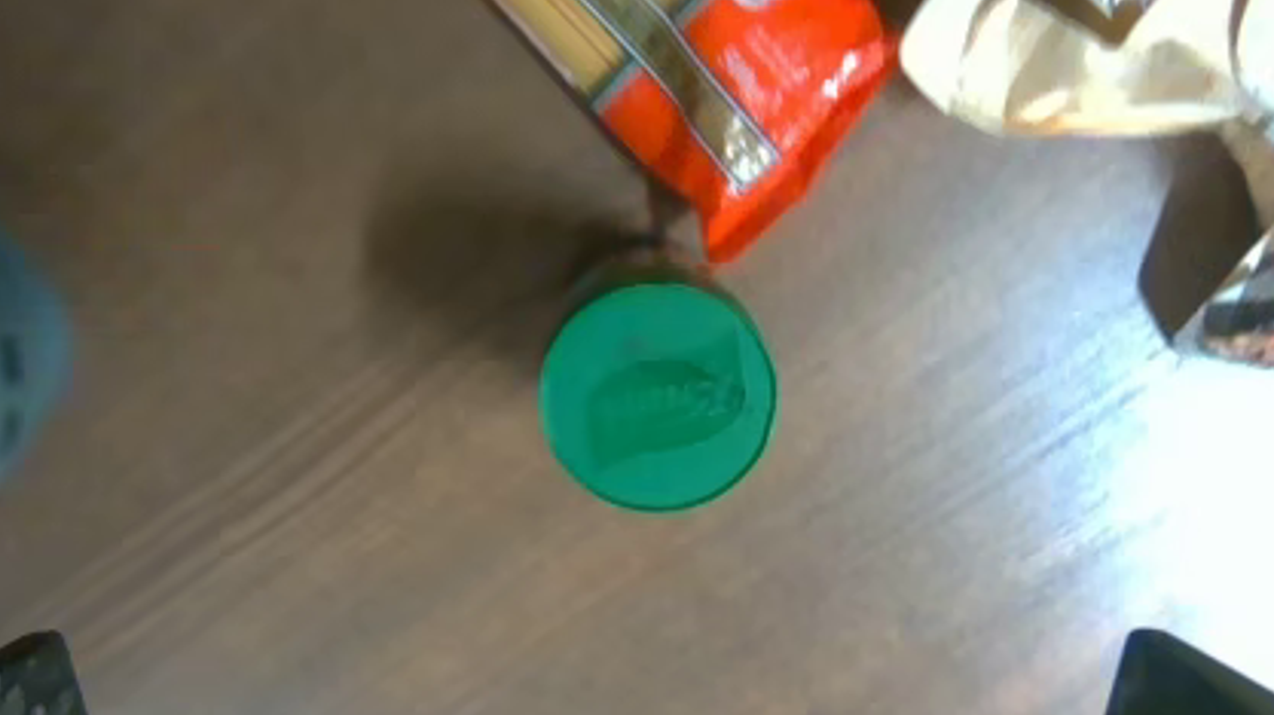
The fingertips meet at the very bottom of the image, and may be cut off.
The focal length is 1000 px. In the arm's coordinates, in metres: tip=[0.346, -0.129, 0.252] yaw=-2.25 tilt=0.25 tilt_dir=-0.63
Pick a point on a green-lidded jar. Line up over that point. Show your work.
Green-lidded jar: pixel (661, 395)
Spot straight below the gripper: (614, 333)
Gap right in the picture: about 0.013 m
Gap up in the picture: about -0.018 m
Picture right, in the arm's axes = (cos(yaw), sin(yaw)) = (cos(-2.25), sin(-2.25)) = (-0.628, -0.778)
Picture up, in the arm's axes = (-sin(yaw), cos(yaw)) = (0.778, -0.628)
Move = gap right * picture right + gap up * picture up = 0.013 * (-0.628, -0.778) + (-0.018) * (0.778, -0.628) = (-0.022, 0.001) m
Target = tip + move = (0.346, -0.129) + (-0.022, 0.001) = (0.324, -0.128) m
Length of the move = sqrt((-0.022)^2 + 0.001^2) = 0.022 m
Lined up before moving (within 0.02 m)? 0.022 >= 0.02, so no
